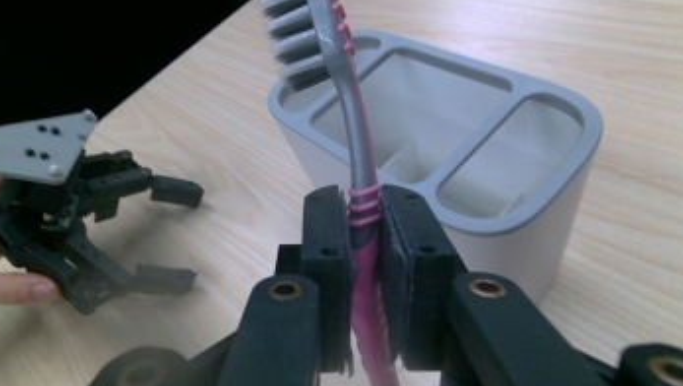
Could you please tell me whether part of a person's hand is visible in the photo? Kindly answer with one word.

Yes

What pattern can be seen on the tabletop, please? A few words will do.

Light wood grain

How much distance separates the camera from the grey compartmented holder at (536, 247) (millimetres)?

169 mm

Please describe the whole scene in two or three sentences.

A black gripper in the foreground holds a grey-and-pink toothbrush upright between its jaws. Behind it, a white holder with a grey rim and several compartments stands on a light wooden surface. On the left is another black gripper with a grey plate on it, and a bit of someone's finger shows at the edge.

